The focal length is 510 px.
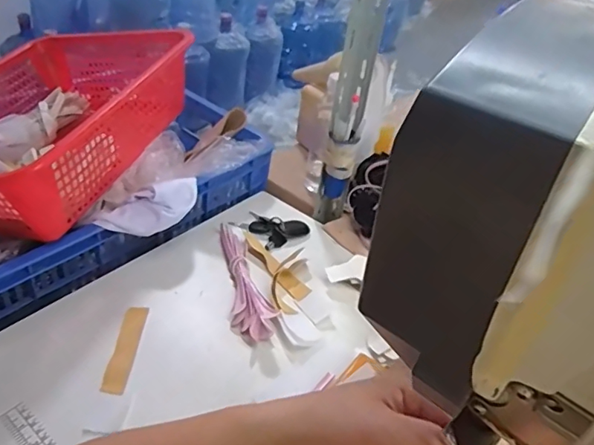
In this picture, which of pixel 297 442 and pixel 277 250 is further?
pixel 277 250

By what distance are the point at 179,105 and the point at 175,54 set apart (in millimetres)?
94

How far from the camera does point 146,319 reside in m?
0.59

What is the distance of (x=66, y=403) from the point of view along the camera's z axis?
1.600 ft

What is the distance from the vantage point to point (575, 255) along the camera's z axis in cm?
15.6

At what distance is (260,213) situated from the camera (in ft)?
2.62

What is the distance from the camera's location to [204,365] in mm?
557

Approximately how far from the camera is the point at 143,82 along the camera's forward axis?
0.65 m

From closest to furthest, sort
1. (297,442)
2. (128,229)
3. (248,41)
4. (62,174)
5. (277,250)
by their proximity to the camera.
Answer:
(297,442) < (62,174) < (128,229) < (277,250) < (248,41)

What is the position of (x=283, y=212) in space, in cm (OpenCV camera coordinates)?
(-2.3, -1.5, 80.2)

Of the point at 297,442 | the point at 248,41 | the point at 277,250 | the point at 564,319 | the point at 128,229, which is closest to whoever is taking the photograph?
the point at 564,319

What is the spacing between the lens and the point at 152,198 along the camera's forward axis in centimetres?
64.9

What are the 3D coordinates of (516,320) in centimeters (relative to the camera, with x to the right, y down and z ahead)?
(7.3, 3.3, 17.9)

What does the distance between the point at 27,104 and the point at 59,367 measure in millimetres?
505

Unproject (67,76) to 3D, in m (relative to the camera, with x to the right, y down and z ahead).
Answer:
(-0.399, -0.255, 0.847)

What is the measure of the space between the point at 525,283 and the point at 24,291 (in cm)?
60.1

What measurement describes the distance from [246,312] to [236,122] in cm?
34.9

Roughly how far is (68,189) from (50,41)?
0.41m

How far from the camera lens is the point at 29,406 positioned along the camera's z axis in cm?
48.0

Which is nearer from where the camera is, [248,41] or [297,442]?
[297,442]

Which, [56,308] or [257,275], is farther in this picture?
[257,275]

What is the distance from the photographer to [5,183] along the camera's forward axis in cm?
47.6

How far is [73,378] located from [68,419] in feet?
0.15
